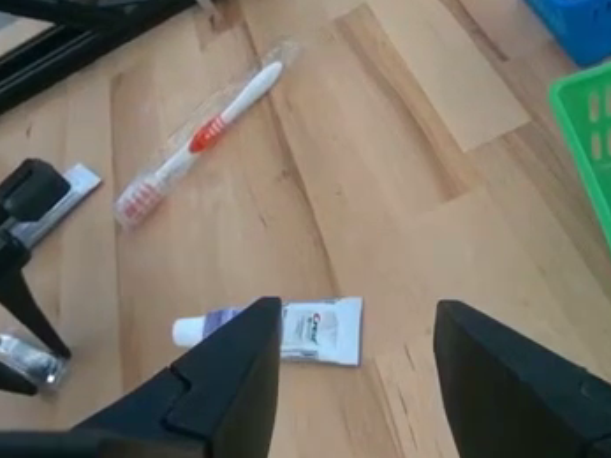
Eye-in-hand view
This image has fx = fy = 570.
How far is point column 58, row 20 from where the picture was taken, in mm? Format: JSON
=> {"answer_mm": 514}
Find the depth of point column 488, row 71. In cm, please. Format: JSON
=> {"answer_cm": 34.6}
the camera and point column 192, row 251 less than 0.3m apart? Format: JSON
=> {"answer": false}
